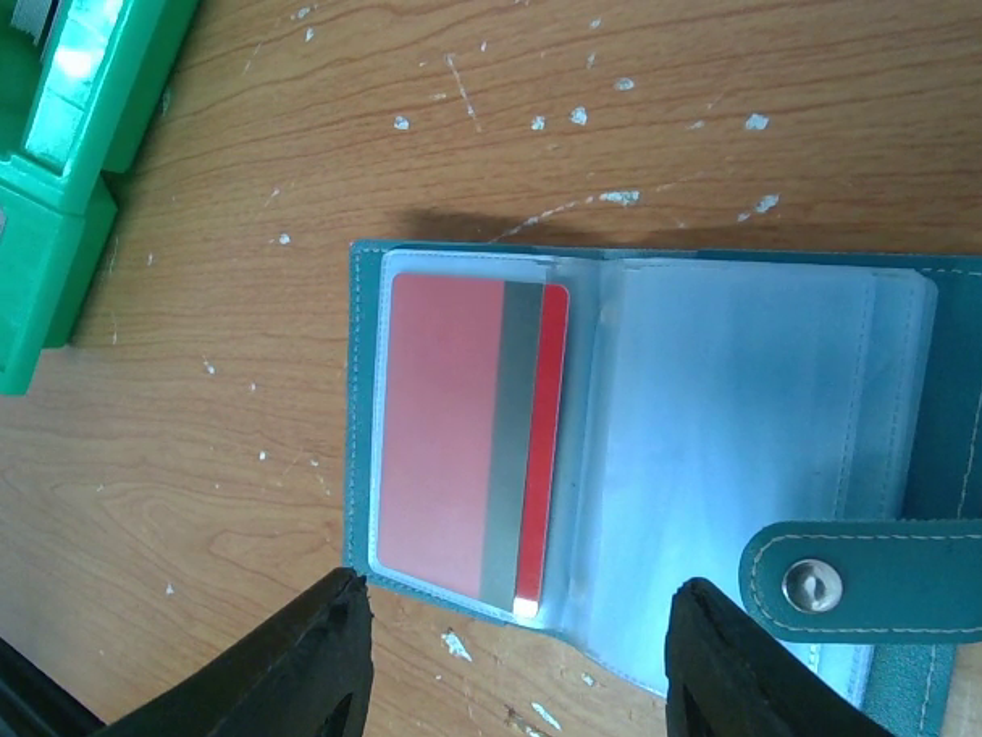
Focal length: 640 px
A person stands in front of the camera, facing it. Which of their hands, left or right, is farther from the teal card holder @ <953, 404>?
right
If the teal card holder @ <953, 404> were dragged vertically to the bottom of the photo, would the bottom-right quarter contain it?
yes
